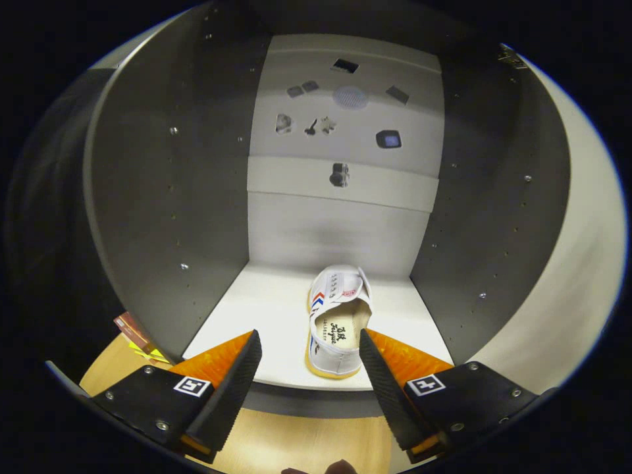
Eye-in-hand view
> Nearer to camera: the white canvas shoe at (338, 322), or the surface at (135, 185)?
The surface at (135, 185), by the look of it.
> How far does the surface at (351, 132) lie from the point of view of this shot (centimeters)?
Its depth is about 33.0 cm.
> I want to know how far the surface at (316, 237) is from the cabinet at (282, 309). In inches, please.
Somewhere around 6.8 in.
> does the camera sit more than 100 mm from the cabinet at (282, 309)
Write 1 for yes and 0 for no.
1
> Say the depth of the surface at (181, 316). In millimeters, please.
The camera is 204 mm from the surface at (181, 316).
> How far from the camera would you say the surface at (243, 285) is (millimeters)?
The camera is 343 mm from the surface at (243, 285).
